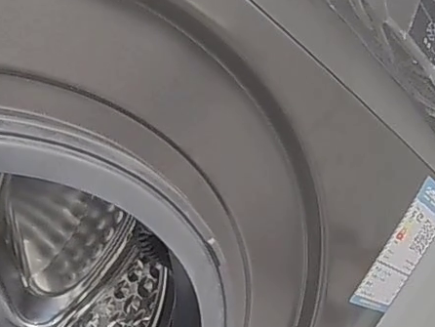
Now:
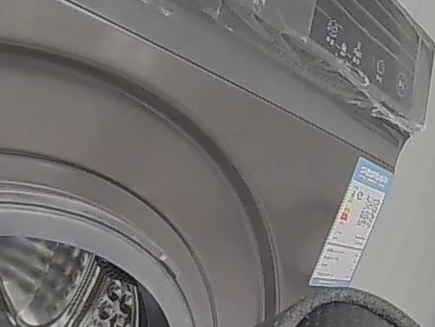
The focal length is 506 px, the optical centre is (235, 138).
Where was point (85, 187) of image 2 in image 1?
[144, 146]
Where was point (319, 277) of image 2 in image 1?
[361, 296]
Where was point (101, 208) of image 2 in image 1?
[157, 172]
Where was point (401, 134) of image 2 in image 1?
out of view
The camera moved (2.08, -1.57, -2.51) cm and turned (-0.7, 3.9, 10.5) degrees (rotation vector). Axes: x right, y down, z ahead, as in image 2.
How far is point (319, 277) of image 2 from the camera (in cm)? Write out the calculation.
Same point in image 1: (361, 296)
Lens distortion: too large to triangulate
Depth by eye: about 40.0 cm
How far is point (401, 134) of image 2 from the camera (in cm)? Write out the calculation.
Same point in image 1: out of view, so can't triangulate
Depth by eye: about 42.7 cm
